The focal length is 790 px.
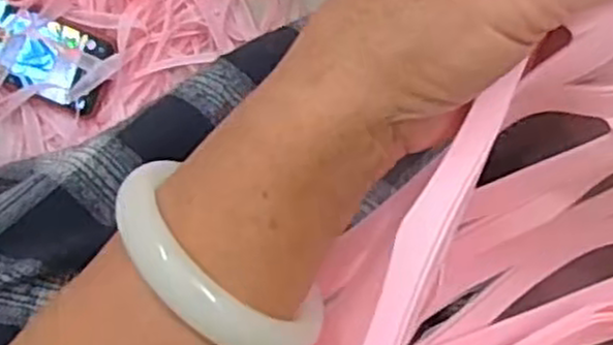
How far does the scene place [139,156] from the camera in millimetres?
315

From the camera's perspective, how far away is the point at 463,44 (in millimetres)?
199

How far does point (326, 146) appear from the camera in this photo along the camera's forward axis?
0.698 feet

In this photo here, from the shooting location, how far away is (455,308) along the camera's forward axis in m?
0.31

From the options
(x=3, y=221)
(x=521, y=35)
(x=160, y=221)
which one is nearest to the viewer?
(x=521, y=35)

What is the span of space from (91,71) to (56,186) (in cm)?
40.7

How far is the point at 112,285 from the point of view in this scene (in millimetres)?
220

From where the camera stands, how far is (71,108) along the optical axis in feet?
2.31

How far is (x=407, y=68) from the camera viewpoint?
0.668 ft

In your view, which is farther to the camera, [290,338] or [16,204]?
[16,204]

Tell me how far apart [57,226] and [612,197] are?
0.676 feet

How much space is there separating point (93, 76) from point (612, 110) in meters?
0.53

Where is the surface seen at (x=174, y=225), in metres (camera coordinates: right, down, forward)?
(-0.036, 0.015, 0.218)

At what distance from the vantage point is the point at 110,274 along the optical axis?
0.726 feet

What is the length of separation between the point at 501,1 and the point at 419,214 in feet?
0.23

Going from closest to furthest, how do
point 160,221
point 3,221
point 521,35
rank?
1. point 521,35
2. point 160,221
3. point 3,221

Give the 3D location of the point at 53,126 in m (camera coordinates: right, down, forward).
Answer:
(-0.227, -0.041, 0.706)

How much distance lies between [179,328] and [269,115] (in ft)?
0.21

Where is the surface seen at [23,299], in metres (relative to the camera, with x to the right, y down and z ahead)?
(-0.100, 0.045, 0.281)

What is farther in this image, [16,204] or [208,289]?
[16,204]

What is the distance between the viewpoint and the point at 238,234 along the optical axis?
0.706ft

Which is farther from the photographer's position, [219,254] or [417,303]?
[417,303]

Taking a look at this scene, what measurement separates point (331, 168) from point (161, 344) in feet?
0.22
